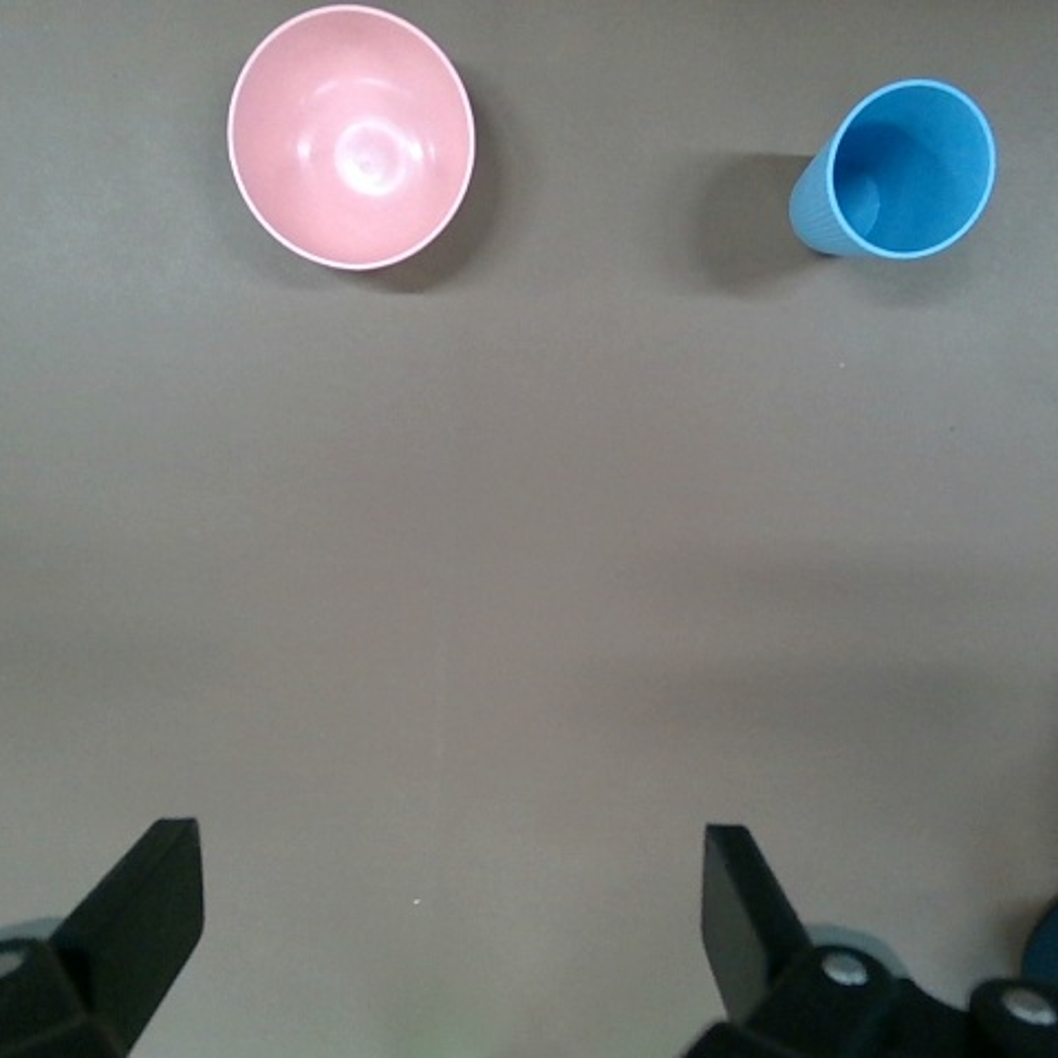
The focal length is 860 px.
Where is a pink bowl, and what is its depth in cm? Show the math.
Location: (351, 137)
Edges: (228, 136), (472, 136)
Span in the image = 472 - 228 = 244 px
Real span ≈ 13.4 cm
Distance = focal length · real span / span in the image = 860 · 13.4 / 244 = 47.2 cm
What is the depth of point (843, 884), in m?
0.608
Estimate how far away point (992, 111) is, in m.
0.504
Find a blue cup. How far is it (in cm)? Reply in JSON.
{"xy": [900, 181], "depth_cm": 48.8}
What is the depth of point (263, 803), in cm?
60.0
